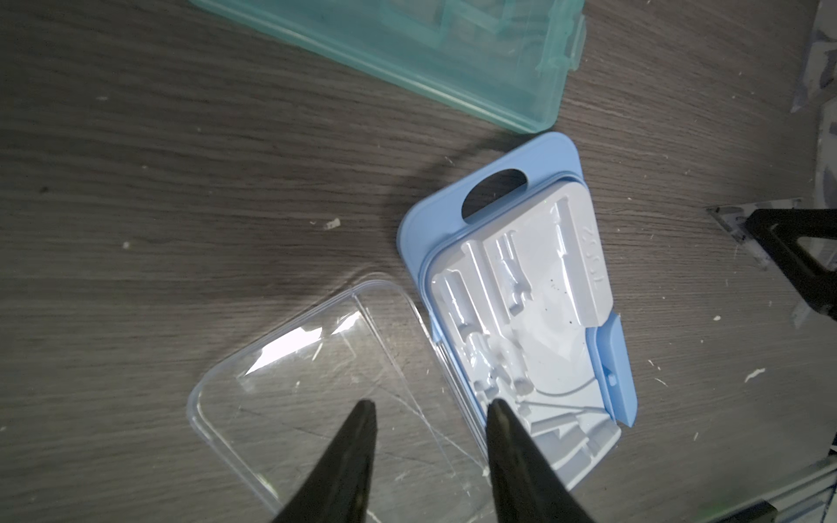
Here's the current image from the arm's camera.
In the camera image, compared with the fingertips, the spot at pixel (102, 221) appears higher.
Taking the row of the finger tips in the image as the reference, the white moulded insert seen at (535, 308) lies above it.
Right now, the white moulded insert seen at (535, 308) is 9 centimetres from the gripper tips.
